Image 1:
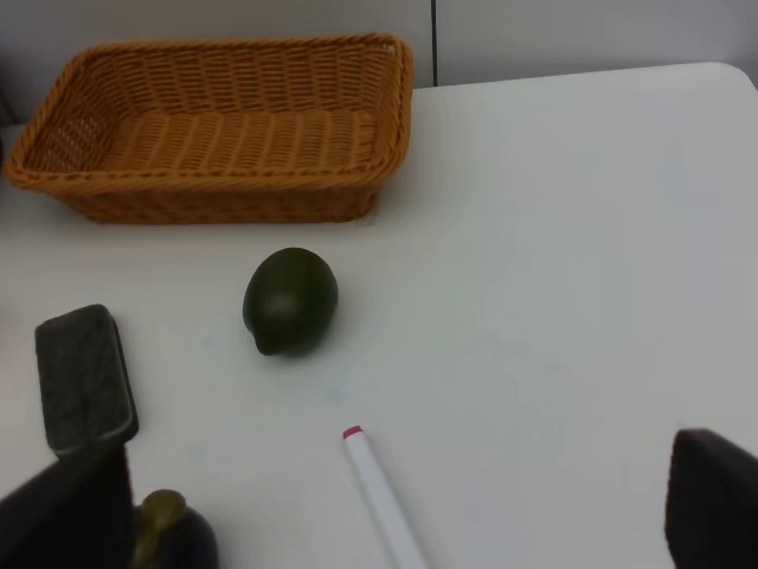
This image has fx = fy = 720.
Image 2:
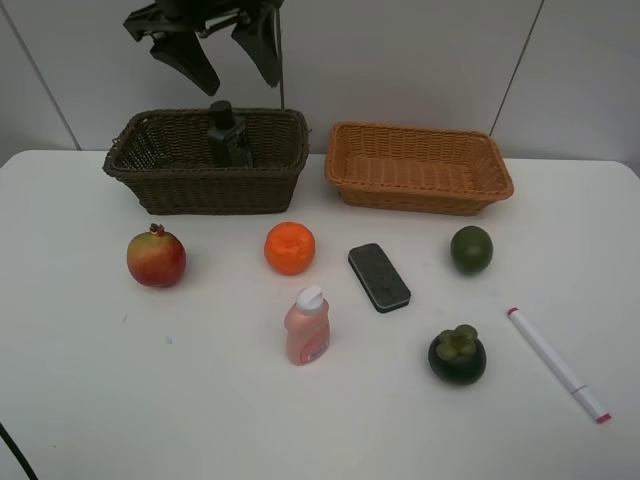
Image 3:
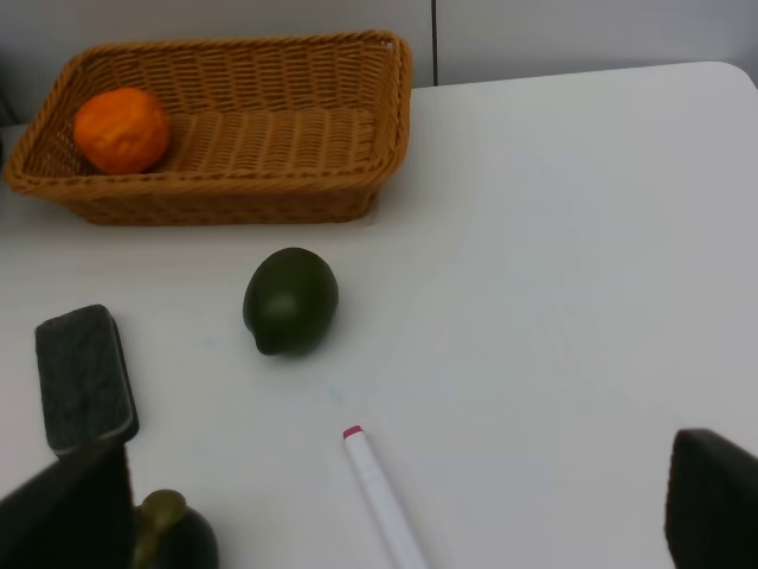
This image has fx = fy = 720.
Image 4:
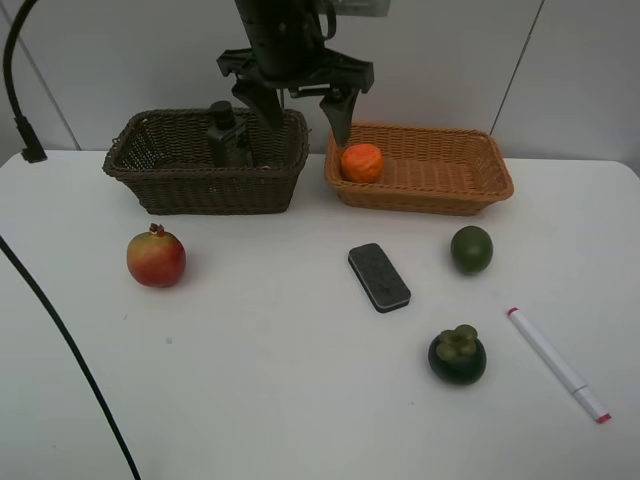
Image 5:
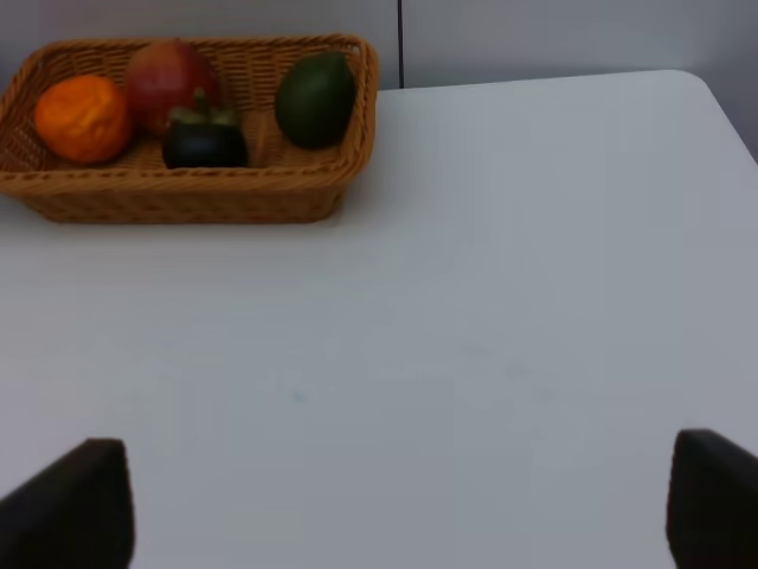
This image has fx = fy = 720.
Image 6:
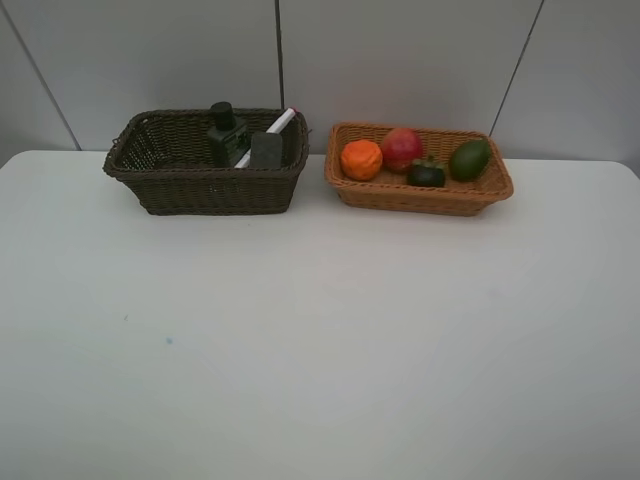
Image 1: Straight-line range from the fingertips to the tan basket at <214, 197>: 17.2 in.
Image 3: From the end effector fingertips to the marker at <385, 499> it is 11.0 in.
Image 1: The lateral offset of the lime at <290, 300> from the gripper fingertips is 1.9 in left.
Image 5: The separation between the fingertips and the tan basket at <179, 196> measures 17.2 in.
